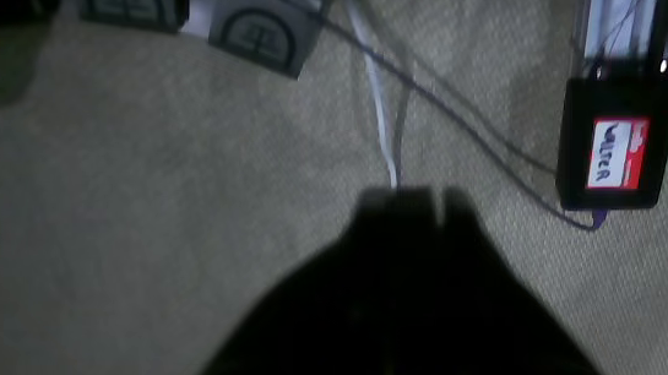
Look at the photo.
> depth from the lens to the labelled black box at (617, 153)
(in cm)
61.5 centimeters
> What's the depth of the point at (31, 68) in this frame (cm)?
75.4 centimeters
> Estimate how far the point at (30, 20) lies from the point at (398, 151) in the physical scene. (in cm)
38.9 centimeters
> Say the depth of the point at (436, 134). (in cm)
73.5 centimeters
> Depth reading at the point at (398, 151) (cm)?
75.1 centimeters
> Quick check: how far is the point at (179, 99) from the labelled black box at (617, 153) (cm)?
45.4 centimeters
